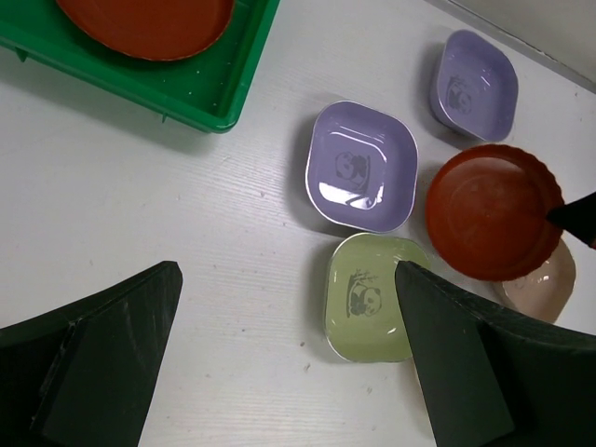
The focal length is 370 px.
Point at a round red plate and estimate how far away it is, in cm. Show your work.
Location: (491, 197)
Edges: (492, 280), (496, 145)
Apparent span = sqrt((496 - 492)^2 + (280 - 145)^2) = 135 px
Physical span ≈ 17.0 cm
Depth = focal length * physical span / apparent span = 370 * 17.0 / 135 = 46.6 cm
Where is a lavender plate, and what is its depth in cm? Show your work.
Location: (363, 158)
Edges: (351, 226), (375, 110)
Apparent span = sqrt((375 - 351)^2 + (226 - 110)^2) = 118 px
Physical span ≈ 14.2 cm
Depth = focal length * physical span / apparent span = 370 * 14.2 / 118 = 44.5 cm
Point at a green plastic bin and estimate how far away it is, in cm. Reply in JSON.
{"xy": [199, 90], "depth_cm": 38.1}
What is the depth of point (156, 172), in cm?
36.3
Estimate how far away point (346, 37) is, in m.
0.46
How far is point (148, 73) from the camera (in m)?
0.36
